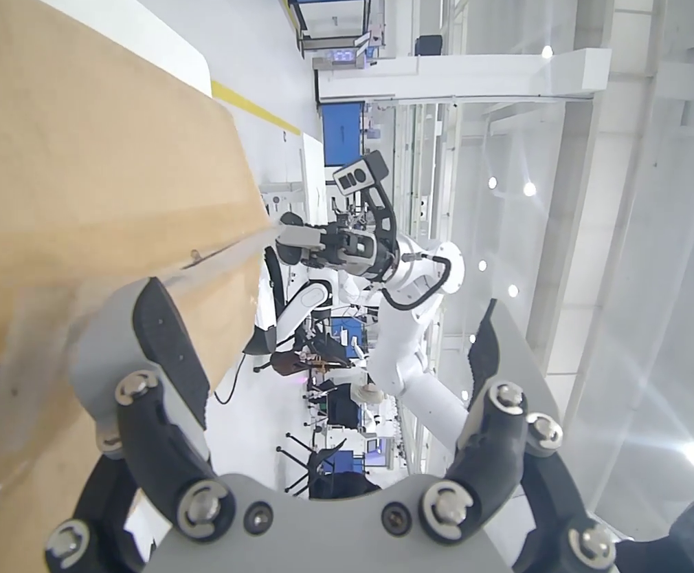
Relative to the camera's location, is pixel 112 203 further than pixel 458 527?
Yes

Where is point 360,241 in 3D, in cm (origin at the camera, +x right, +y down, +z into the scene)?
(1.6, -5.3, 38.3)

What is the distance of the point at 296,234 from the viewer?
35.8 cm

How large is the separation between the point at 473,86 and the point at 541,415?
6.025 meters

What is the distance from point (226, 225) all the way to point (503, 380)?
22.2cm

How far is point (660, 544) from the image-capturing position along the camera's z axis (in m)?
0.370

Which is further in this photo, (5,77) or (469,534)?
(5,77)

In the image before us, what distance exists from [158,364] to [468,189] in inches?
264.65

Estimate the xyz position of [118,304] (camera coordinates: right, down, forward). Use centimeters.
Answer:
(-6.3, 0.5, 8.5)

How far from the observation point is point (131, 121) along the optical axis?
15.4 cm

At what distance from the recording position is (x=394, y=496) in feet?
0.208

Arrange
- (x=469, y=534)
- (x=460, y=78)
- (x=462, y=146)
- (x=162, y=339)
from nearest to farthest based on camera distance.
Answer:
(x=469, y=534), (x=162, y=339), (x=460, y=78), (x=462, y=146)

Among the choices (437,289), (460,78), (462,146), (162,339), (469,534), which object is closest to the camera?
(469,534)

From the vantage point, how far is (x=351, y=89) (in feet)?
17.616

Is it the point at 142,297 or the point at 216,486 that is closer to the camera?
the point at 216,486

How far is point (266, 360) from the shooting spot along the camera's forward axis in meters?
2.839

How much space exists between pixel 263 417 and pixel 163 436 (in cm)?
340.4

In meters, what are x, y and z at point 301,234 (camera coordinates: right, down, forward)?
(-0.050, -0.057, 0.359)

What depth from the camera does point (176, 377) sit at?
0.273 ft

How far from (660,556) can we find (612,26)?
5.796m

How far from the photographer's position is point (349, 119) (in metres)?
5.878

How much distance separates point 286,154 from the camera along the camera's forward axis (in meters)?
4.053

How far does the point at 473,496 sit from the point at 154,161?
197mm
